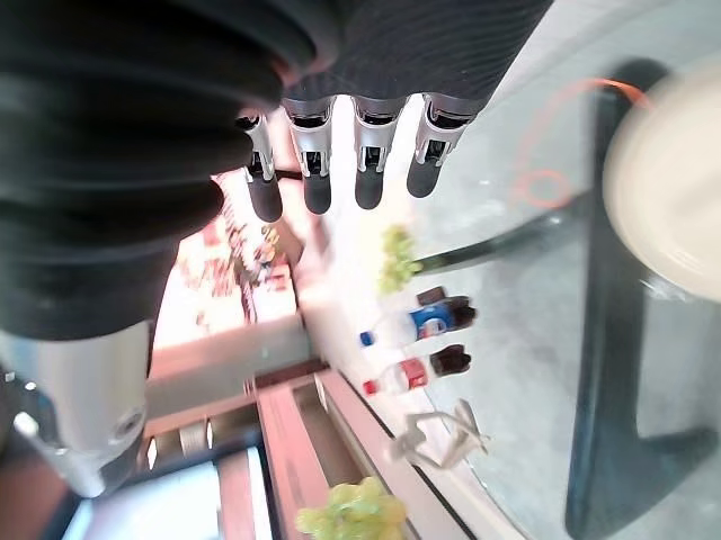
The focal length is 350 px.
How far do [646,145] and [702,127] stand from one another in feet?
0.150

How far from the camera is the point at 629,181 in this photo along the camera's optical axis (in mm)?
371

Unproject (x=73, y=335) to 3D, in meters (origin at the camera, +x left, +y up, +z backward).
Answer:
(0.048, -0.009, -0.063)

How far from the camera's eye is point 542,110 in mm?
481

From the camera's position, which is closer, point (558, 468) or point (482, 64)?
point (482, 64)

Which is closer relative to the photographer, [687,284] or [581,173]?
[687,284]

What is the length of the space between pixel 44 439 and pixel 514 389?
0.675m

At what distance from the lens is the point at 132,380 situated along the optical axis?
3.34 inches

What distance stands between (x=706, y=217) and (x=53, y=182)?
46.4 cm

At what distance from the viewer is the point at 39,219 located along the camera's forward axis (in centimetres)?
4.8

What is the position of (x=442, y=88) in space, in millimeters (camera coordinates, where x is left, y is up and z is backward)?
(-23, 45, -81)

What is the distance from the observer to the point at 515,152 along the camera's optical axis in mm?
536

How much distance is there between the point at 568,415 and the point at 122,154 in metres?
0.643

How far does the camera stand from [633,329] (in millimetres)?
421

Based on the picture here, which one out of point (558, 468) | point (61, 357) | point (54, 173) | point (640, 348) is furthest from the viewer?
point (558, 468)

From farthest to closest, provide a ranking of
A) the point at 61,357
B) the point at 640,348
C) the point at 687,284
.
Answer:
1. the point at 640,348
2. the point at 687,284
3. the point at 61,357

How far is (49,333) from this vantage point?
62mm

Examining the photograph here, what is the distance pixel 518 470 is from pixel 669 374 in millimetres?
371

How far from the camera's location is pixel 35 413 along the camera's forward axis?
0.082m

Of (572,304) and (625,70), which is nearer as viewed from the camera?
(625,70)

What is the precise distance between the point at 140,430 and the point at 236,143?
10.9 centimetres

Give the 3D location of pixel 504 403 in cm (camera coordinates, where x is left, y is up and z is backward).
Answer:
(-30.0, -21.7, -66.3)

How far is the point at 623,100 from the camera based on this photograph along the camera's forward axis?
382mm
